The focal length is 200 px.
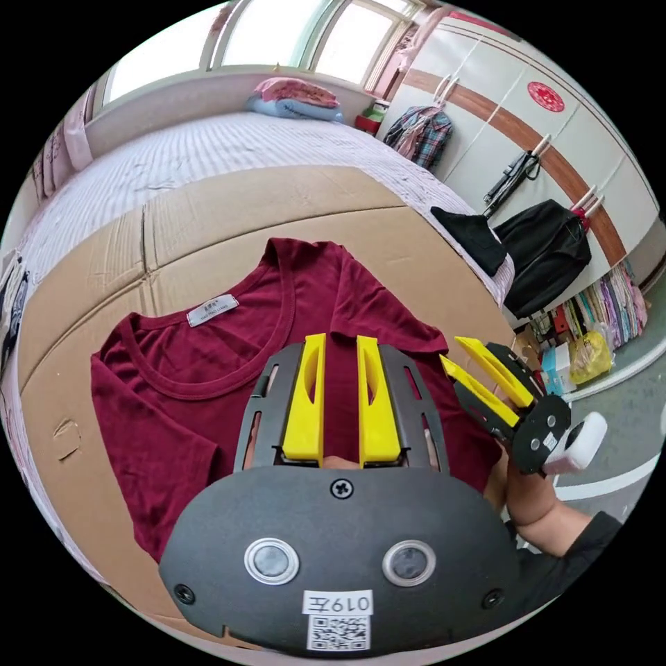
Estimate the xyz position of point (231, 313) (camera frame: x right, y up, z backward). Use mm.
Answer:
(-202, 48, -343)

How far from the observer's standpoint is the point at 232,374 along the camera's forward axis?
0.301 m

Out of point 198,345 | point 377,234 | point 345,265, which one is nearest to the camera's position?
point 198,345

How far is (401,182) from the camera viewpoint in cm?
100.0

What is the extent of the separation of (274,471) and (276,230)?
0.553m

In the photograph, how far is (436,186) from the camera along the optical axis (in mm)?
1210

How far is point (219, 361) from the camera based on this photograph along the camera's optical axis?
0.996 feet

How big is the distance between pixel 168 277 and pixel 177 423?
316 millimetres

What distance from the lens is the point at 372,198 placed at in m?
0.699

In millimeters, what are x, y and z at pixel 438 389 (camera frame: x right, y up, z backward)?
(236, -119, -412)

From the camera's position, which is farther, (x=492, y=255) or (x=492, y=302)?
(x=492, y=255)

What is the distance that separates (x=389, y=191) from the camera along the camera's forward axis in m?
0.792

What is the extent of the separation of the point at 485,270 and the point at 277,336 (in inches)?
41.66

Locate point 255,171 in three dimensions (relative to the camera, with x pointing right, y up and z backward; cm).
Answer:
(-32.5, 66.8, -57.2)

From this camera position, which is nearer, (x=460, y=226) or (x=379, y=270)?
(x=379, y=270)

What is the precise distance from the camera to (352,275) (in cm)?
44.5

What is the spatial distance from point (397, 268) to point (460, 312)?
0.254 metres

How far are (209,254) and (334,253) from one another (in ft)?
1.004

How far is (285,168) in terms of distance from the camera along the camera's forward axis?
0.626 meters

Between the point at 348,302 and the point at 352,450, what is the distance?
0.292 meters

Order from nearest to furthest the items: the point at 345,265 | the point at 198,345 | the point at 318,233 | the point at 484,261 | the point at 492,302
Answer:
the point at 198,345
the point at 345,265
the point at 318,233
the point at 492,302
the point at 484,261

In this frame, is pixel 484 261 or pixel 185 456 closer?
pixel 185 456

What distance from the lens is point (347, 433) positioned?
1.053 ft
